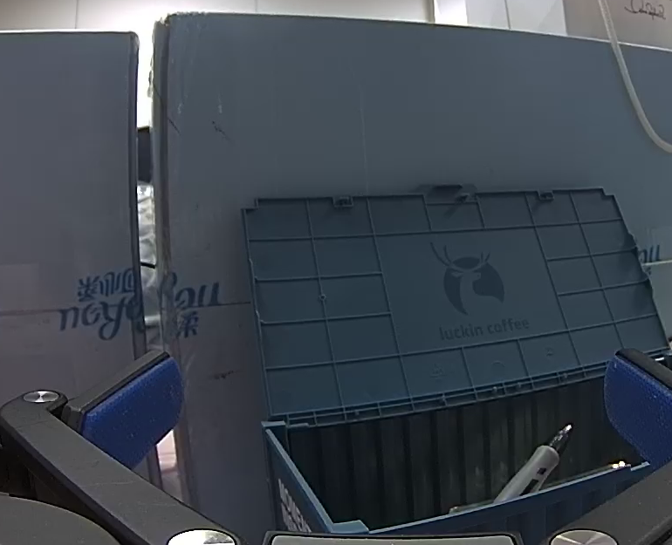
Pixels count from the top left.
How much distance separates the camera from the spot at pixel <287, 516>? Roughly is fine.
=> ~9 in
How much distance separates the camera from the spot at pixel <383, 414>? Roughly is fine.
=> ~10 in
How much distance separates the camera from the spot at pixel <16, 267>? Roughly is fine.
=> ~11 in
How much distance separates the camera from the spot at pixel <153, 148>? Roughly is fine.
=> ~11 in
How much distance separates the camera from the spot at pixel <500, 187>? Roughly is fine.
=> ~13 in
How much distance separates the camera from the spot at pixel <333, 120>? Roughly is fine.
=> ~12 in
